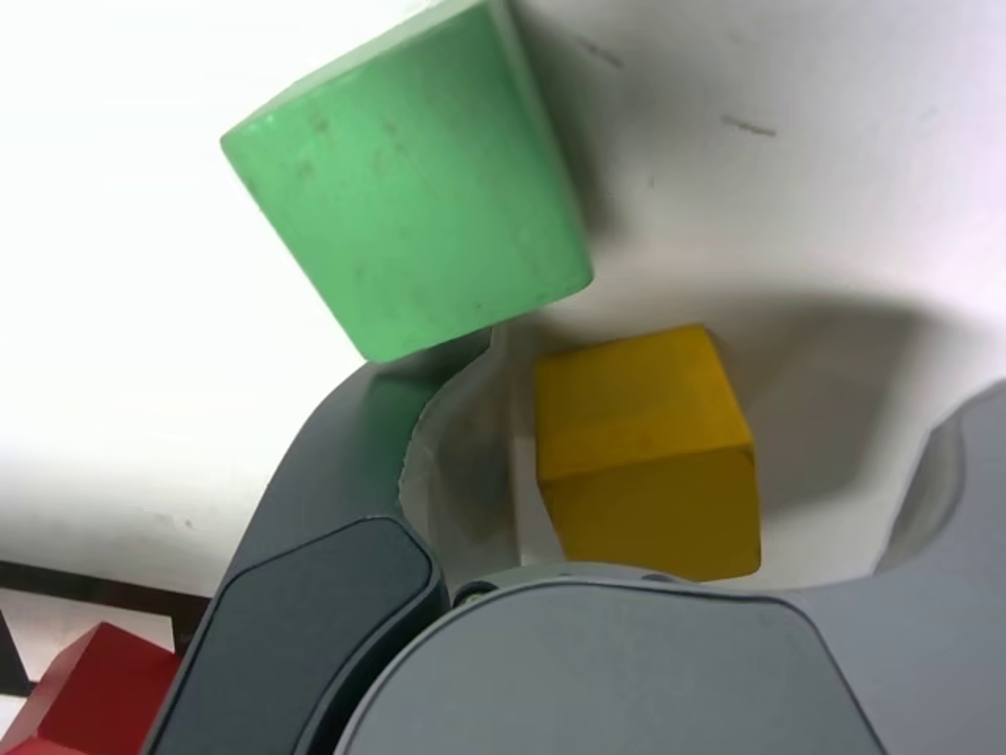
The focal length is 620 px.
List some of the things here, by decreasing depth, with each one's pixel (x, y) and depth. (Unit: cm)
- red cube: [102, 694]; 21.3 cm
- yellow cube: [646, 456]; 11.2 cm
- green cube: [417, 180]; 8.3 cm

